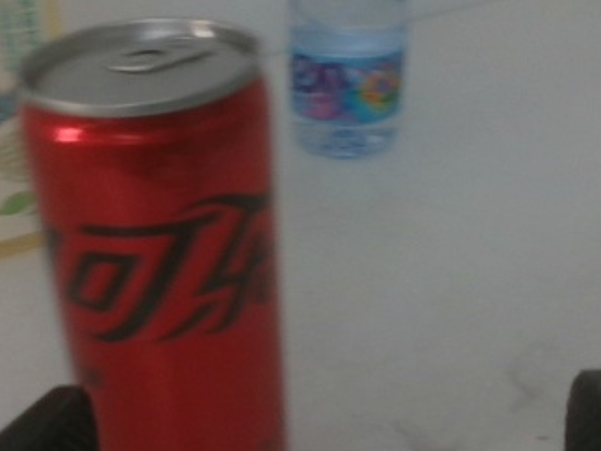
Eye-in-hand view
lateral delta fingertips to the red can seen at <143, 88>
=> left: 1.5 in
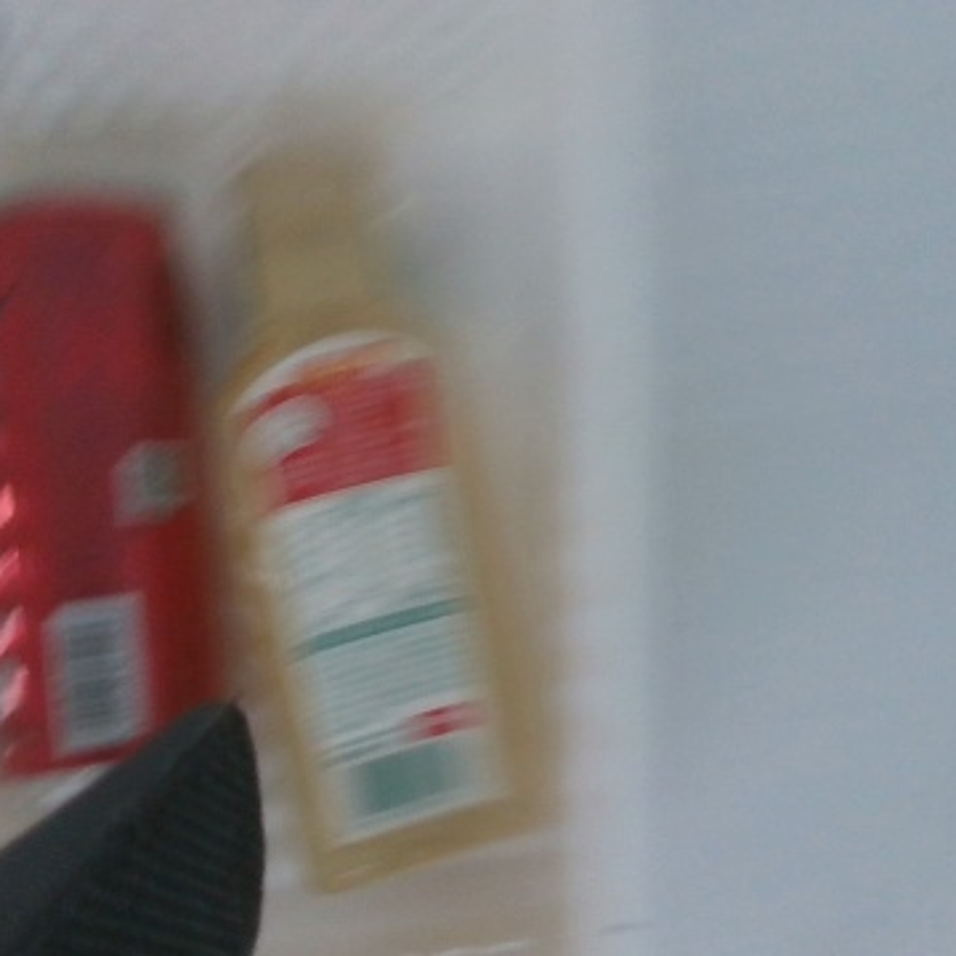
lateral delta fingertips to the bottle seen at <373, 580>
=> left: 2.0 in
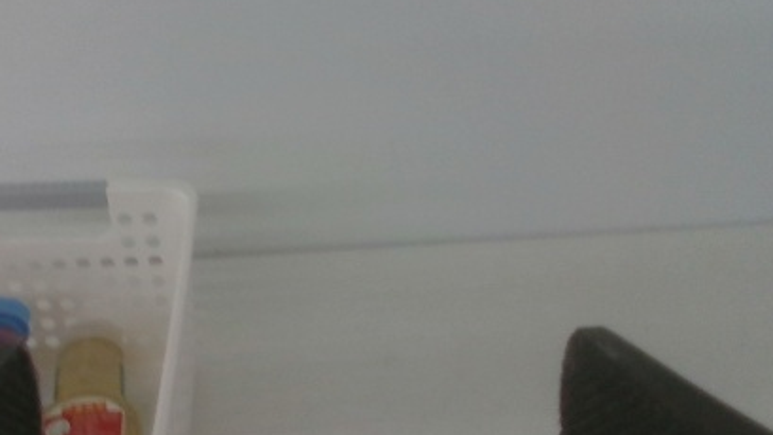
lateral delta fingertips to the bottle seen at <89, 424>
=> left: 4.1 in
